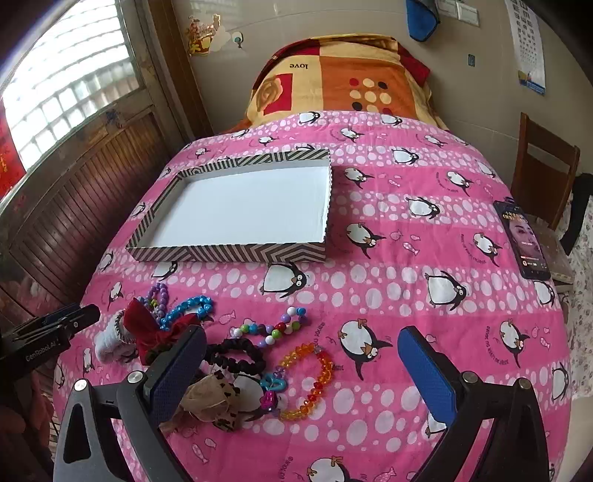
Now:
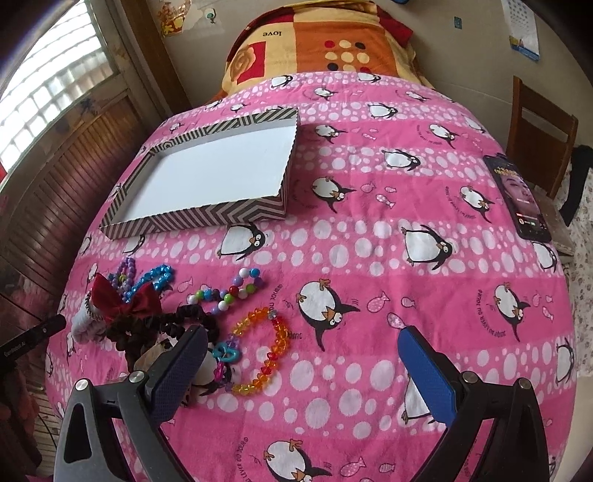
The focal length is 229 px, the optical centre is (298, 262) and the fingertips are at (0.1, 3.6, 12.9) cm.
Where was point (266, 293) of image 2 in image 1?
[310, 329]
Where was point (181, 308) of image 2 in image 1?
[228, 341]
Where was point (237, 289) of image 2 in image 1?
[284, 325]
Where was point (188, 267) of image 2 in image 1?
[229, 300]
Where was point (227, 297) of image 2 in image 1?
[275, 333]
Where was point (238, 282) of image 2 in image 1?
[286, 319]
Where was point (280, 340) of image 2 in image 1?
[326, 372]
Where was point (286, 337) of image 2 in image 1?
[331, 369]
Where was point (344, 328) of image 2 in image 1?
[379, 360]
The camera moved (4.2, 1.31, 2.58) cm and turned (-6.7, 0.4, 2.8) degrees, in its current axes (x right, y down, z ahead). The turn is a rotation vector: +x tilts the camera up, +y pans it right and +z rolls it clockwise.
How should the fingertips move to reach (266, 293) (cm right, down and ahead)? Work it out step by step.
Match in image 1: (310, 329)
Lens distortion: small
Corrected for the turn = (310, 329) rotated by (6.7, -0.4, -2.8) degrees = (311, 300)
Parallax in x = 311 - 266 = 45 px
Pixels from centre = 311 - 298 = 13 px
Depth = (focal length * move right - pixels from centre * move ahead) / parallax = (229 * 4.2 - 13 * 2.58) / 45 = (961.8 - 33.54) / 45 = 928.26 / 45 = 20.6 cm
Right of the camera = (x - centre x) * depth / focal length = (266 - 298) * 20.6 / 229 = -2.9 cm
Down from the camera = (y - centre y) * depth / focal length = (293 - 262) * 20.6 / 229 = 2.8 cm
Offset = (right, down, depth) - fingertips = (-2.9, 2.8, 20.6) - (0.1, 3.6, 12.9) = (-3.0, -0.8, 7.7) cm
Would the fingertips close on that exact spot? no
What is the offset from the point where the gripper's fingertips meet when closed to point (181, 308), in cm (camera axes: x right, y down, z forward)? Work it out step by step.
Match in image 1: (228, 341)
Lens distortion: too large to triangulate
Estimated depth: about 18.8 cm
Right of the camera: about -10.8 cm
Down from the camera: about 4.2 cm
Offset = (right, down, depth) - fingertips = (-10.8, 4.2, 18.8) - (0.1, 3.6, 12.9) = (-10.9, 0.6, 5.9) cm
Would the fingertips close on that exact spot? no
